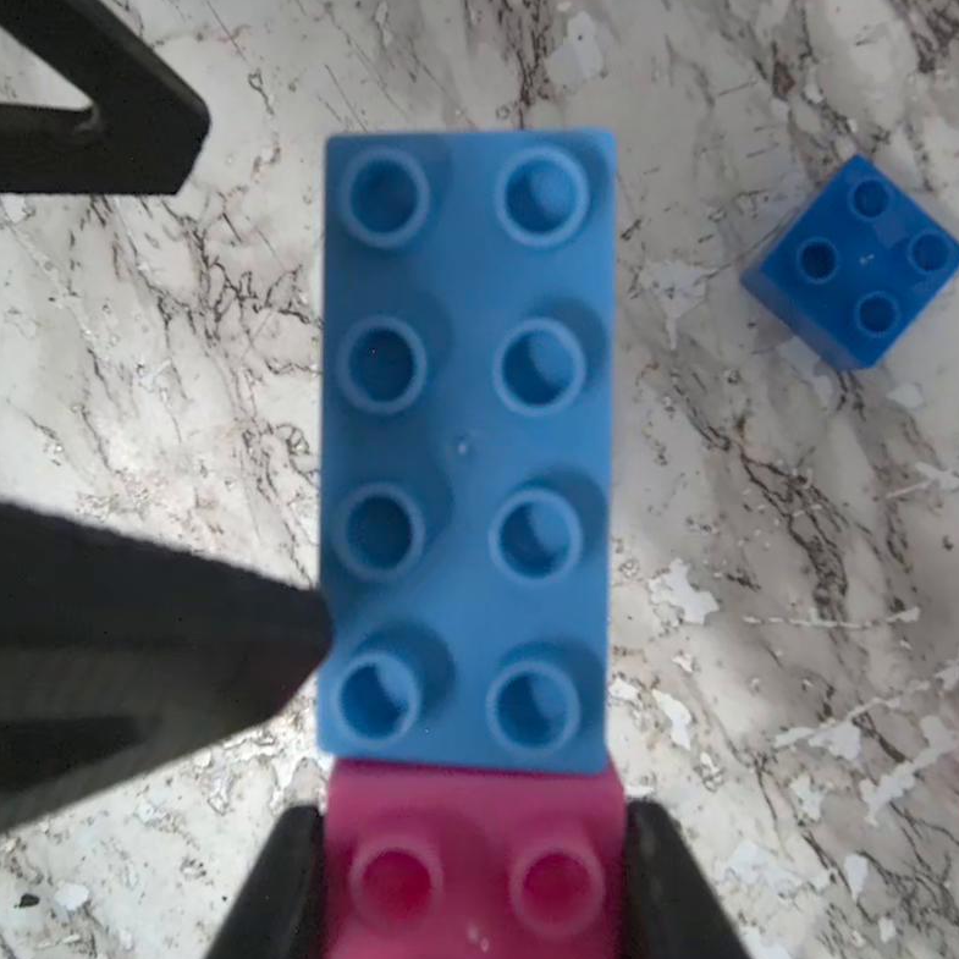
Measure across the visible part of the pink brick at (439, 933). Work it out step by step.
True size ≈ 2.9 cm
Endpoints: (326, 931), (621, 938)
Apparent size = sqrt((621 - 326)^2 + (938 - 931)^2) = 295 px
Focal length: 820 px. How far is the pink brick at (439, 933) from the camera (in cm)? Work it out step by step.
Distance from the camera = focal length * true size / apparent size = 820 * 2.9 / 295 = 8.1 cm
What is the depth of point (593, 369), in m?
0.082
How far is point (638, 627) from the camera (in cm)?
20.0
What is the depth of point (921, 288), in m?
0.177
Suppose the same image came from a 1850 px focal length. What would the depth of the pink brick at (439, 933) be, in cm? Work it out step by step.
Distance from the camera = focal length * true size / apparent size = 1850 * 2.9 / 295 = 18.2 cm
